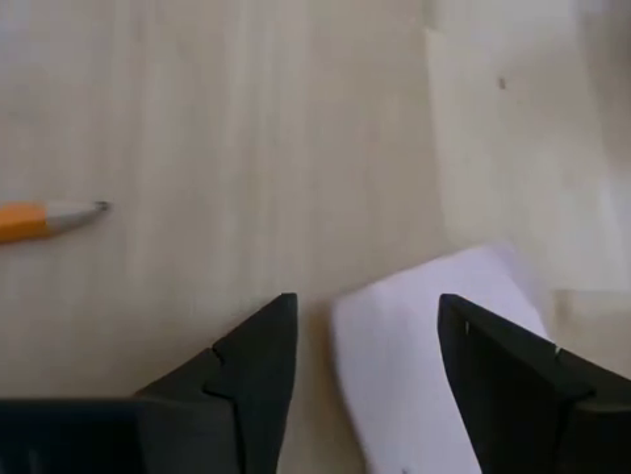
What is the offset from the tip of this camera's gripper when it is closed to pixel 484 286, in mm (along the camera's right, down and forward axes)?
(38, -4, 18)

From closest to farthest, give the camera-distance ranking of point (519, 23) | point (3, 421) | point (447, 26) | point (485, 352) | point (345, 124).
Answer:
point (3, 421)
point (485, 352)
point (345, 124)
point (447, 26)
point (519, 23)

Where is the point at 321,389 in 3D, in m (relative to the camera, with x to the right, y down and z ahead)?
(0.001, 0.036, 0.100)

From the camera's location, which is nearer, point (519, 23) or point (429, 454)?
point (429, 454)

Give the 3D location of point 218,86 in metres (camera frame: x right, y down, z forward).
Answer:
(-0.024, -0.038, 0.107)

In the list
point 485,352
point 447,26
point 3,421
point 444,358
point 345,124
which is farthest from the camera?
point 447,26

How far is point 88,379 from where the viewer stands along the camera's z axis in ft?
0.257

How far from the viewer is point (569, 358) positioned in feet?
0.221

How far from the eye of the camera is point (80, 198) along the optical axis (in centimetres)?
8.8

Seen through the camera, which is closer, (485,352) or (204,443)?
(204,443)

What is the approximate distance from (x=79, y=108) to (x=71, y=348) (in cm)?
5.0

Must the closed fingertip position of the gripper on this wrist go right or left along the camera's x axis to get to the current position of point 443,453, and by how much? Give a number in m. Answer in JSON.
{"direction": "right", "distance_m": 0.020}

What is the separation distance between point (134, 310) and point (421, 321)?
0.072 m

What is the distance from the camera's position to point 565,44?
0.602ft

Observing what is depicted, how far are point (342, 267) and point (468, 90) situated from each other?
0.086 m

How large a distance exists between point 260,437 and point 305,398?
0.090 feet

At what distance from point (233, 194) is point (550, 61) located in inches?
6.01

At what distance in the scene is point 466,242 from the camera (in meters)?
0.130

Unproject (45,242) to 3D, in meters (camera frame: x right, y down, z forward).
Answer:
(-0.052, 0.001, 0.082)

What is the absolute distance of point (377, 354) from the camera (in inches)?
4.19

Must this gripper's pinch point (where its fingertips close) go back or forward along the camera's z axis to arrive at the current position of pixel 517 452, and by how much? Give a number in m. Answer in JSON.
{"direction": "back", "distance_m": 0.041}

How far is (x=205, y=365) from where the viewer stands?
0.069 m

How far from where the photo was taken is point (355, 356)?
10.4cm

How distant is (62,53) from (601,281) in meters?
0.185

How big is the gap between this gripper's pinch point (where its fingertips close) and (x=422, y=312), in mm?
18

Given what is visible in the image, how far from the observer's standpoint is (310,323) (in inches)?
4.04

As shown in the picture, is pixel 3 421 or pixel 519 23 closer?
pixel 3 421
